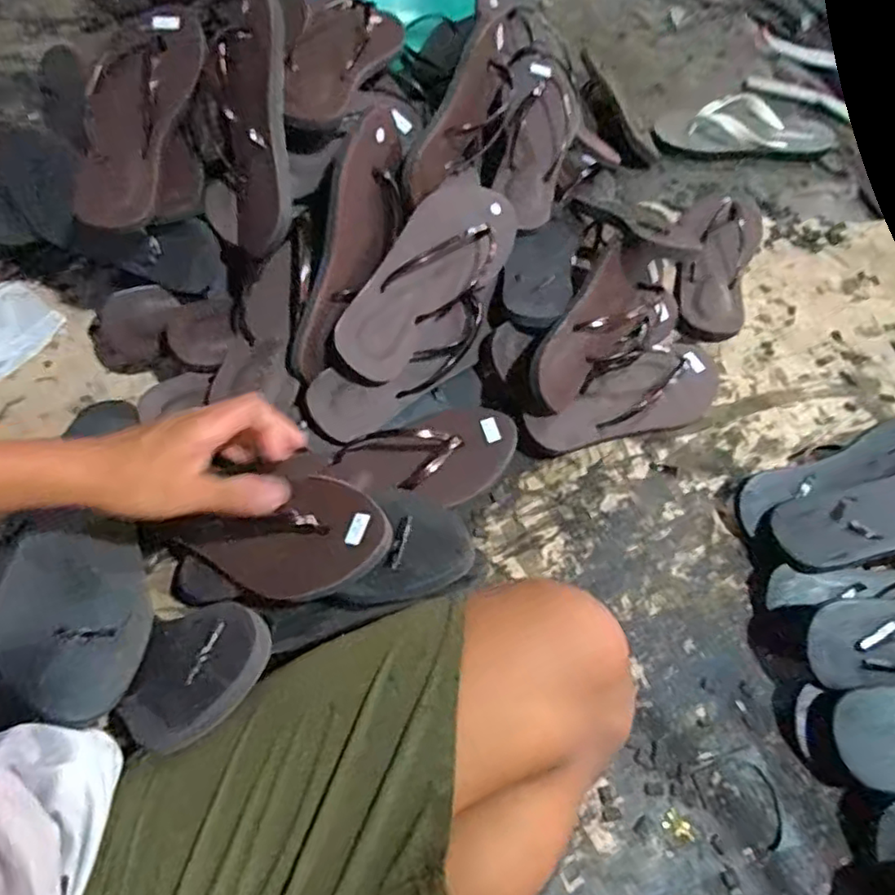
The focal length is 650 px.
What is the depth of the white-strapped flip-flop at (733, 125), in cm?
94.1
